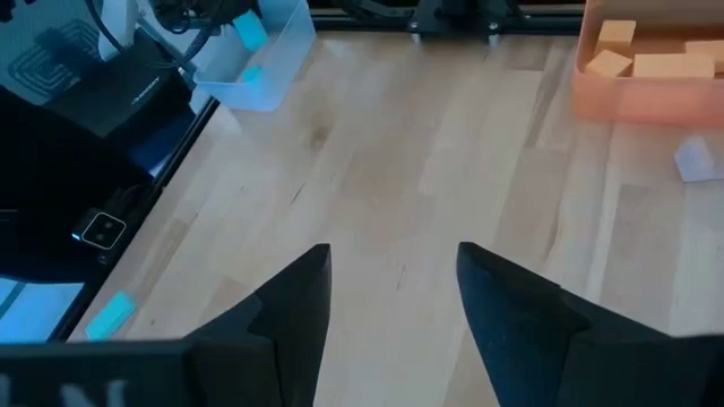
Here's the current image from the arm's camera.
Find the offset of the wood block @ (609, 66) from the fingertip point, expressed in the gripper frame.
right by 24 cm, then up by 6 cm, then forward by 30 cm
